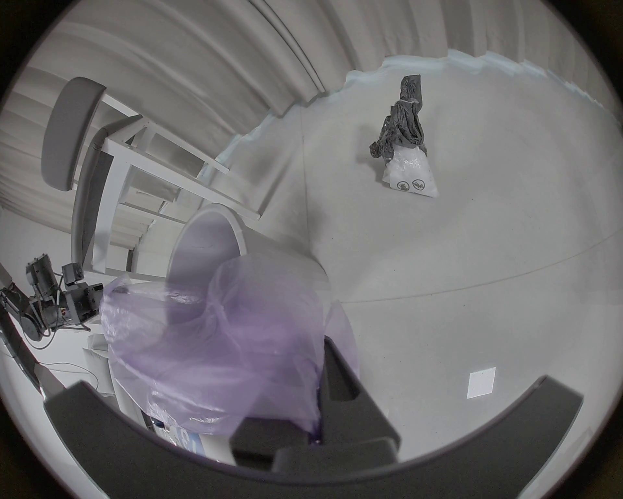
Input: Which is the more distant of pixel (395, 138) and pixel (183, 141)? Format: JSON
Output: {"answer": "pixel (183, 141)"}
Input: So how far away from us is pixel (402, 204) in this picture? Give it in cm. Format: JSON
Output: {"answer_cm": 30.6}
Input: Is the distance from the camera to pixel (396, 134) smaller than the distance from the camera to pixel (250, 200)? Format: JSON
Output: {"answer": true}
